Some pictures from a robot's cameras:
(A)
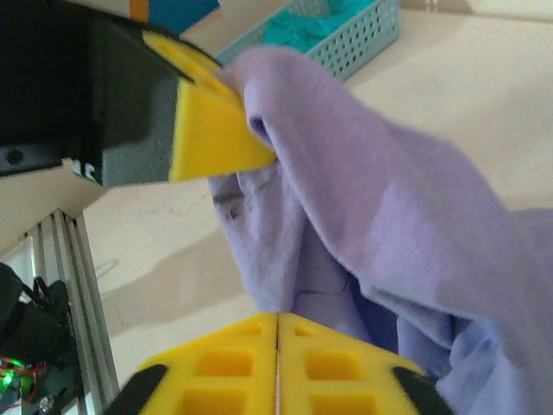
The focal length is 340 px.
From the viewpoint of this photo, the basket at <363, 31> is 52.4 cm away.
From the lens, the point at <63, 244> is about 57.9 cm away.
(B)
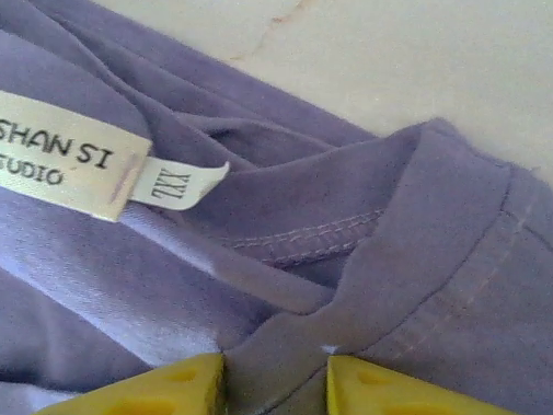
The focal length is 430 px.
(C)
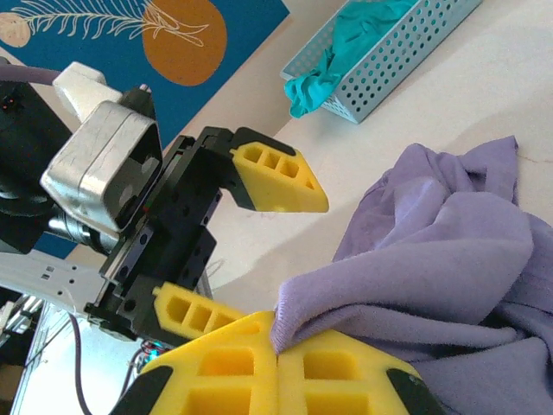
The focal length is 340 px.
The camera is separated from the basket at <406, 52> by 50.6 cm.
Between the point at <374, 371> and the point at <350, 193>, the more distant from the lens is the point at <350, 193>.
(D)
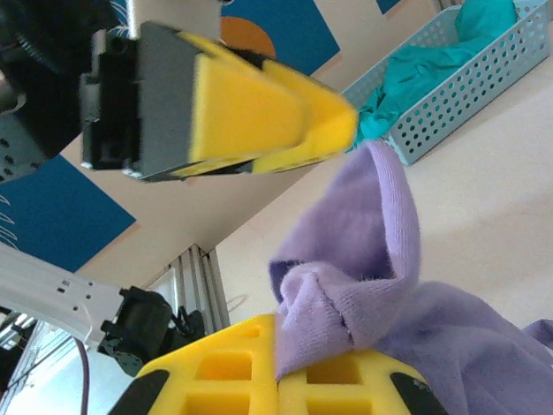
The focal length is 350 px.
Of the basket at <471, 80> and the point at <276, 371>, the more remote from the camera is the basket at <471, 80>.
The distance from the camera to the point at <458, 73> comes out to 46.9 cm.
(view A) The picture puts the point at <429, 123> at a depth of 42.3 cm.
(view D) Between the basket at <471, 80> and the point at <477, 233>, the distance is 24.0 cm.
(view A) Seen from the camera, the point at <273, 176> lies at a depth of 13.4 cm.
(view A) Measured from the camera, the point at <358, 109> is 11.7 cm away.
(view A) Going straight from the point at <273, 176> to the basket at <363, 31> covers 49.0 cm.
